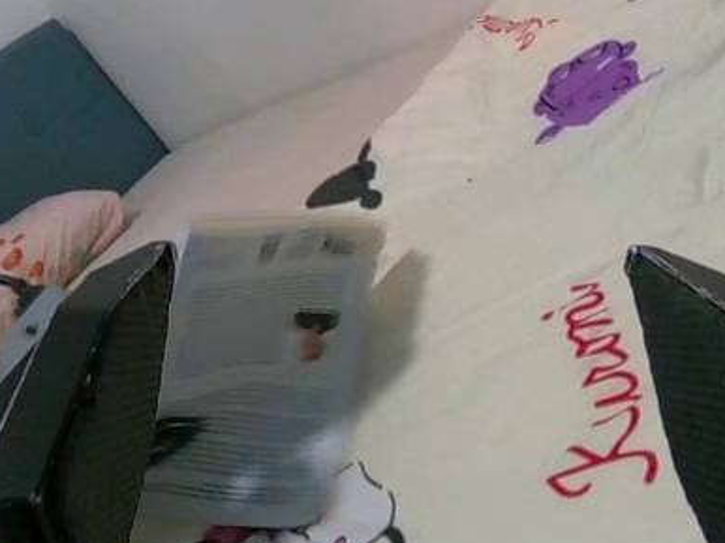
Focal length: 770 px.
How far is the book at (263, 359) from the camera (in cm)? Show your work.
Real span: about 18.1 cm
Edge pixels: (240, 525), (284, 214)
Span in pixels = sqrt((284 - 240)^2 + (525 - 214)^2) = 314 px
Depth = focal length * real span / span in pixels = 770 * 18.1 / 314 = 44.4 cm
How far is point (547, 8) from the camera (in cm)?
84.9
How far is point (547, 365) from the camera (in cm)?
35.8
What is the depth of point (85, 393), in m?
0.075
